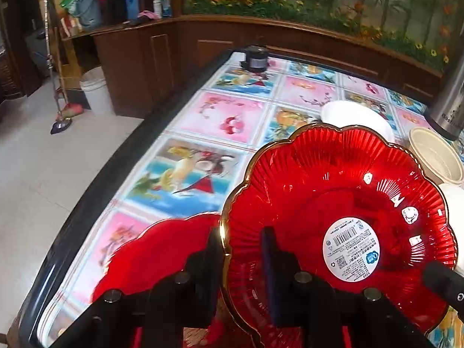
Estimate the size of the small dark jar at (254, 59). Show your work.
Real size: about 5.6 cm
Opposite edges: (244, 59), (268, 60)
Size in the image = sqrt((268 - 244)^2 + (60 - 59)^2) = 24 px
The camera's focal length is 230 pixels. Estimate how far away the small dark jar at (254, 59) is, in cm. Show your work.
Distance = focal length * real size / size in the image = 230 * 5.6 / 24 = 53.7 cm
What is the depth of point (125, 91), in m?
1.449
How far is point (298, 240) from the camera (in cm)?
13.6
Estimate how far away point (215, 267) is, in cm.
8.8
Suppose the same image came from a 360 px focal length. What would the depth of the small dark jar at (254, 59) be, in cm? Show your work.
Distance = focal length * real size / size in the image = 360 * 5.6 / 24 = 84.0 cm
